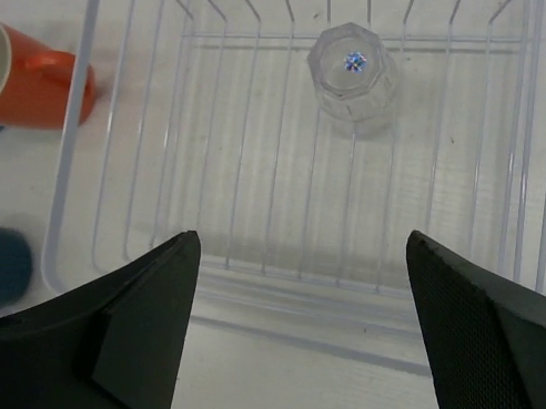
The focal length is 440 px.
Which direction, left or right, would a camera pan that heads away from the orange mug?
=> Right.
Does dragging the orange mug leftward take it away from the middle of the image?
=> Yes.
